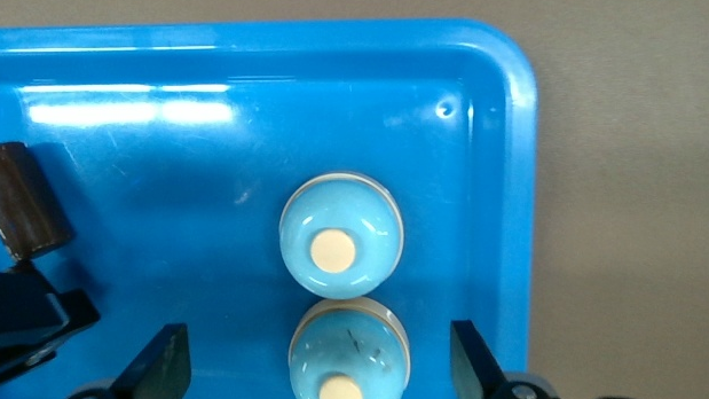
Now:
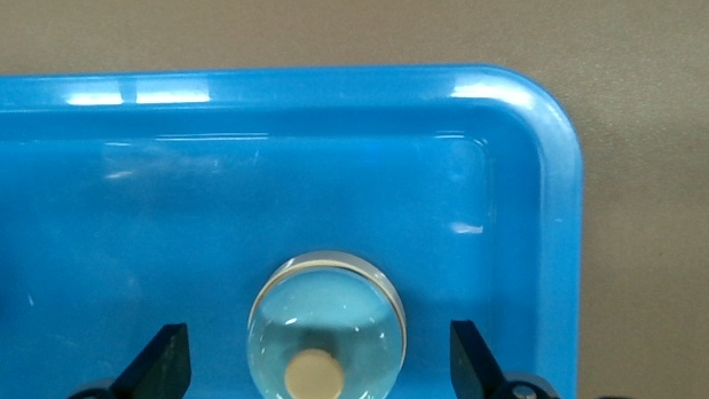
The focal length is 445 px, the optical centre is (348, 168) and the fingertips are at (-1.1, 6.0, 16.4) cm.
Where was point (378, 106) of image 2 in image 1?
[381, 50]
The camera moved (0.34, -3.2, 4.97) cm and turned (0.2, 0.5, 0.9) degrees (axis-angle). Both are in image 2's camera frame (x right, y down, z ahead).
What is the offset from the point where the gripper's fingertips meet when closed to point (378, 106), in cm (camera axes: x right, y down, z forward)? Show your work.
In image 1: (381, 50)
Lens distortion: small
Without the rotation = (381, 50) rotated by (-0.2, -0.5, -0.9) degrees = (375, 51)
Parallax in y = 51 − 106 = -55 px
Pixels from centre = 51 − 168 = -117 px
Depth = (focal length × move down − pixels from centre × move ahead) / parallax = (445 × (-3.2) − (-117) × 4.97) / (-55) = (-1424 − (-581.49)) / (-55) = -842.51 / (-55) = 15.3 cm
Right of the camera = (x − centre x) × depth / focal length = (378 − 348) × 15.3 / 445 = 1.0 cm
Down from the camera = (y − centre y) × depth / focal length = (106 − 168) × 15.3 / 445 = -2.1 cm
From the fingertips = (right, down, depth) − fingertips = (1.0, -2.1, 15.3) − (-1.1, 6.0, 16.4) = (2.1, -8.1, -1.1) cm
Between the fingers? no
